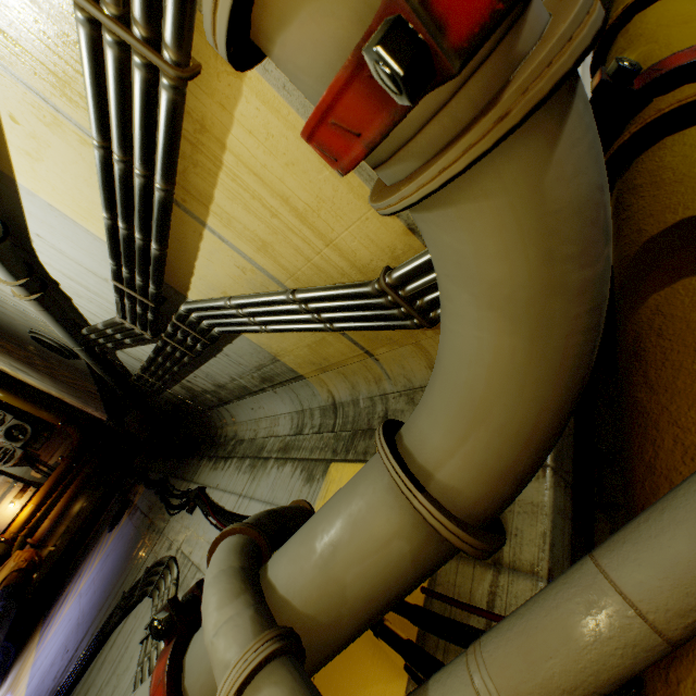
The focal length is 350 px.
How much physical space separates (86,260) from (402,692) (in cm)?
387

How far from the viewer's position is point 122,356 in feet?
17.8

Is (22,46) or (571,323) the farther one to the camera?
(22,46)

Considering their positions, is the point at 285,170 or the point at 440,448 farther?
the point at 285,170

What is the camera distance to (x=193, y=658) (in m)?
1.63

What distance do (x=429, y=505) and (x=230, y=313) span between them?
2164mm

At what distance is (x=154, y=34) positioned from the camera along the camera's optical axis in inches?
48.7

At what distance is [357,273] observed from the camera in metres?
2.05

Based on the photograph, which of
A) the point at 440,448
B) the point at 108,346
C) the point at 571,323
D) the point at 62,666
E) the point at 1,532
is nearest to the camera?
the point at 571,323

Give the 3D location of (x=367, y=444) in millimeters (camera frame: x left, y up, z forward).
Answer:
(-156, -786, 2844)

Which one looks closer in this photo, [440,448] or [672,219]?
[440,448]

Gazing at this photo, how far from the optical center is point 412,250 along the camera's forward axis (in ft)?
5.81

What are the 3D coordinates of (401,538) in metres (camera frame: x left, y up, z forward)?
(-0.20, -0.70, 1.27)

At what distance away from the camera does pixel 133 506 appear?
873 cm

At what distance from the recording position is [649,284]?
5.05 feet

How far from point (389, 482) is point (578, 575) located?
621 millimetres

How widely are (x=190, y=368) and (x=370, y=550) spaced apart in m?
4.06

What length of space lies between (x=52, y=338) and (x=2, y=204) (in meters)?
4.00

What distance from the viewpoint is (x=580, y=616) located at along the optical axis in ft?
3.13

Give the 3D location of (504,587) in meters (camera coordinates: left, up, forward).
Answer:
(-0.67, -1.03, 1.50)

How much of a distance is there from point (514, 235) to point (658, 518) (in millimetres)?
869

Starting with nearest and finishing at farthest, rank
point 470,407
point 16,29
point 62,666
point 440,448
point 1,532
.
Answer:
1. point 470,407
2. point 440,448
3. point 16,29
4. point 62,666
5. point 1,532

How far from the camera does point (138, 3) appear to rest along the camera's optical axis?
115 cm
